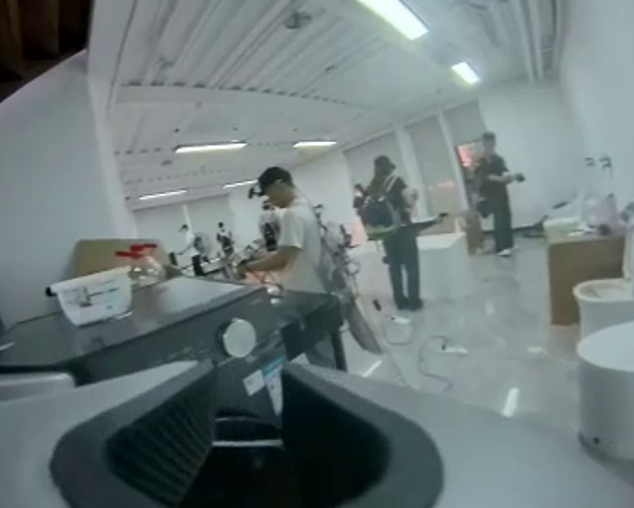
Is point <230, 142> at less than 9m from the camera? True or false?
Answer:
true
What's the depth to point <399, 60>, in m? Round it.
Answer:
3.0
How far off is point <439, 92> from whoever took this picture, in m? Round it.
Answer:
4.3
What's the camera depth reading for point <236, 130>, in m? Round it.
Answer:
3.9
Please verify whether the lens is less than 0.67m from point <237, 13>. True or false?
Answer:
false
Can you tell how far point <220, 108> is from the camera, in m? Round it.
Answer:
3.0
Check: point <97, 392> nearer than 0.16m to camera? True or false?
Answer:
true
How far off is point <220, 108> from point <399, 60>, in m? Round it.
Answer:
2.4
